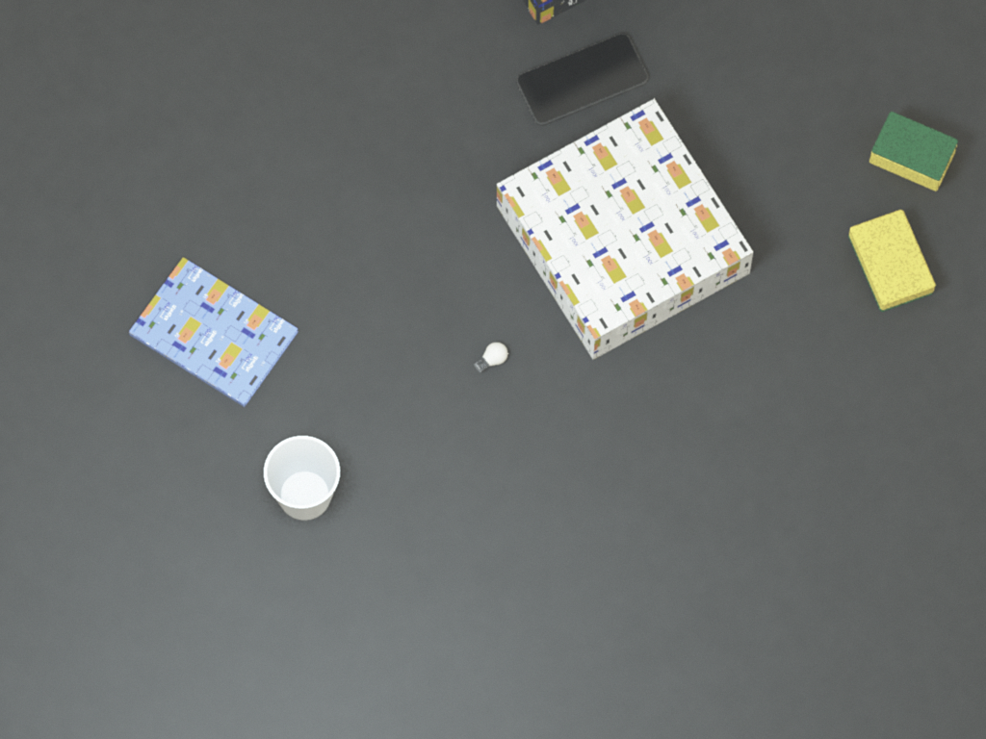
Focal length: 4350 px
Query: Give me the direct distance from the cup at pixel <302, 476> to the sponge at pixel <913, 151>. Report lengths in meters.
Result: It comes to 0.86 m.
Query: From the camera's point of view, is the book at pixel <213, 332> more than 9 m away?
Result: no
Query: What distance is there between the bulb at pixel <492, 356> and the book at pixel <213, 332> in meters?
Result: About 0.35 m apart.
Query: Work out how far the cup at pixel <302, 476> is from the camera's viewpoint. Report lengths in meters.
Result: Close to 5.32 m.
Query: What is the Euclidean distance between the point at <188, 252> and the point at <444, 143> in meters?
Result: Approximately 0.35 m.
